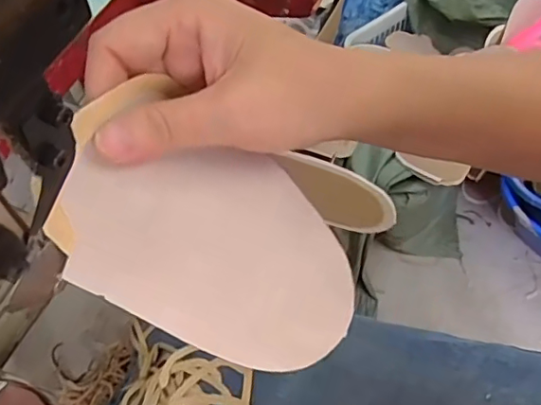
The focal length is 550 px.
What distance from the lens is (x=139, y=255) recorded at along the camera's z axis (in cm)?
20.0

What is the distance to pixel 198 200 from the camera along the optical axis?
0.702 feet

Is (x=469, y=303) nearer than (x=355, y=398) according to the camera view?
No

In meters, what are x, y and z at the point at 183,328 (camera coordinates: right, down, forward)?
(-0.032, 0.046, 0.200)

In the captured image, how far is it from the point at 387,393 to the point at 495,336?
2.454 ft

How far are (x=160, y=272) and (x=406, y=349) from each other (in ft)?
1.051

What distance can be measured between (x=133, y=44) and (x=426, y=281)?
1.024m

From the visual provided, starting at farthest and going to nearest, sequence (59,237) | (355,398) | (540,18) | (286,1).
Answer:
(540,18) > (286,1) > (355,398) > (59,237)

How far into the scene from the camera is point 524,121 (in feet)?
0.931

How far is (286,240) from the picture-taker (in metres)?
0.226

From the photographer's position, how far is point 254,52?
0.663 feet

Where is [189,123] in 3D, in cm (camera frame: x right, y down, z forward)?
(-2.9, -2.9, 19.8)

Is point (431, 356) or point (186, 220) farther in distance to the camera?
point (431, 356)

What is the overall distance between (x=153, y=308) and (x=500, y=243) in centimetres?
109.5

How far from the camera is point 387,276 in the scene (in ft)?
3.693

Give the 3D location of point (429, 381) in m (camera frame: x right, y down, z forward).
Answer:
(0.127, 0.143, 0.437)

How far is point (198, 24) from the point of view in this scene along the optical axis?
0.657 feet

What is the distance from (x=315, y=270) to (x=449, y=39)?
4.031 ft

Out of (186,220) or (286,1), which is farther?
(286,1)

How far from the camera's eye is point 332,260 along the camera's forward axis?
0.231m

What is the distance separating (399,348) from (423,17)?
1.034m

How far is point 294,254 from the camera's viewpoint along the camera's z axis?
0.225 meters

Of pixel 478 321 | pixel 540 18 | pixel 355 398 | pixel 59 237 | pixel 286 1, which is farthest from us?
pixel 478 321
